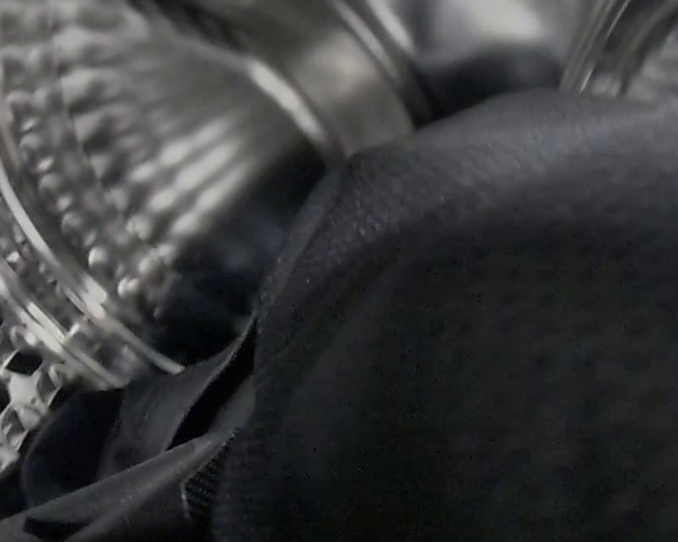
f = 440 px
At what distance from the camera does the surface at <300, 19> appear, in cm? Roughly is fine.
It's 15cm away.
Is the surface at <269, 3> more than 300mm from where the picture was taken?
No.
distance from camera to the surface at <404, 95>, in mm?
Depth: 150mm.
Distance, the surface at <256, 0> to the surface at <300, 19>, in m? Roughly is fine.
Estimated: 0.02m.
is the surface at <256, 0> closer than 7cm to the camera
No.
